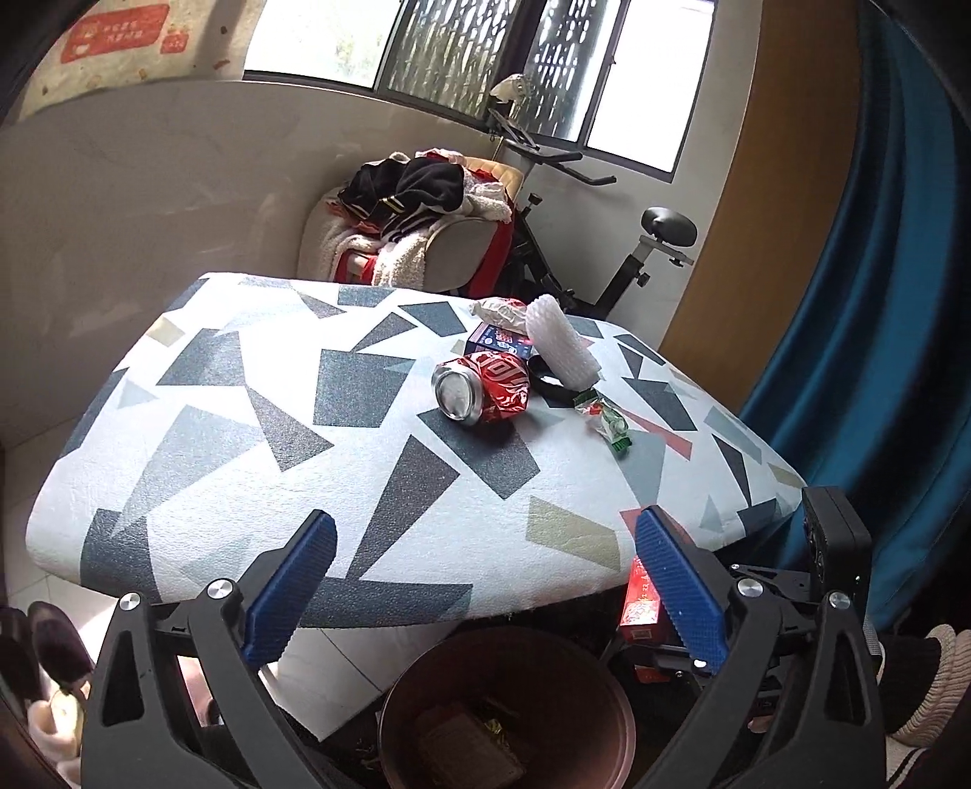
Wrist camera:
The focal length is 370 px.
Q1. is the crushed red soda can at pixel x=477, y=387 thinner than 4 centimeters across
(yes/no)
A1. No

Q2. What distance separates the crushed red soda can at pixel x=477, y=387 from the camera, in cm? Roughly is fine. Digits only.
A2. 35

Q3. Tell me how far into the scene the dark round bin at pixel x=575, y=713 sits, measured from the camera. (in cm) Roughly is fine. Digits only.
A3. 33

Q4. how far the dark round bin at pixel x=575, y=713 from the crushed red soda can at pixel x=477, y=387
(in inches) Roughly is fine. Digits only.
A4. 16

